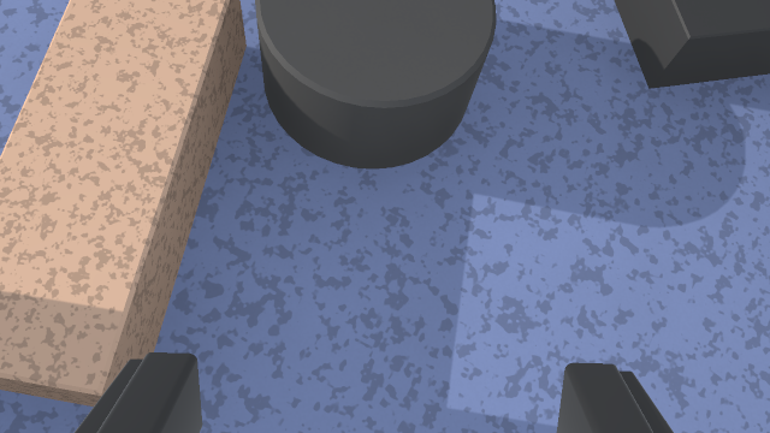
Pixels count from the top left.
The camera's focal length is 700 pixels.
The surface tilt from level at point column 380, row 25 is 0 degrees.
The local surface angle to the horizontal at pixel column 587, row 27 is 0 degrees.
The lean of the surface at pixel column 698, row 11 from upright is 90 degrees.
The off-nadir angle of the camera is 24 degrees.
